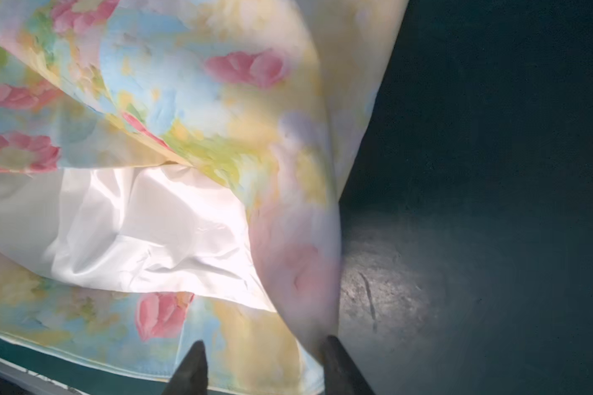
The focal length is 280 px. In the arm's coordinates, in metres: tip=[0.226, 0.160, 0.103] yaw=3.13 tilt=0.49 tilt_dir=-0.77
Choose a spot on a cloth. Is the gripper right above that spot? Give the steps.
Cloth: at (52, 78)
Spot straight below the gripper: (311, 268)
Offset right in the image ≈ -0.131 m
Offset up in the image ≈ 0.104 m
Image right, in the arm's axes = (cos(yaw), sin(yaw)) = (cos(3.13), sin(3.13)) = (-1.000, 0.012)
Image up, in the arm's axes = (-sin(yaw), cos(yaw)) = (-0.012, -1.000)
Move = offset right × image right + offset up × image up = -0.131 × (-1.000, 0.012) + 0.104 × (-0.012, -1.000) = (0.130, -0.106) m
Target = tip + move = (0.226, 0.160) + (0.130, -0.106) = (0.356, 0.054) m
Length of the move = √(0.130² + (-0.106)²) = 0.168 m
Lined up (within 0.02 m)? 0.168 ≥ 0.02, so no
